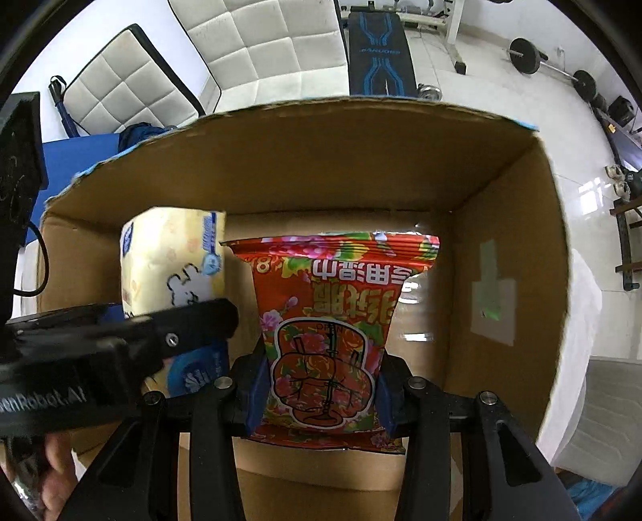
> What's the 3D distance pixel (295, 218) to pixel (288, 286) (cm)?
Somewhere around 9.8 centimeters.
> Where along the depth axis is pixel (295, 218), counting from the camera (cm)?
Pixel (295, 218) sits about 17.1 centimeters away.
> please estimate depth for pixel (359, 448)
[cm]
About 8.5 centimeters from the camera.
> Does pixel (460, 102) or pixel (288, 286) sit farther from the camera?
I'd go with pixel (460, 102).
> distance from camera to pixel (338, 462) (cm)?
Looks like 15.3 centimeters.
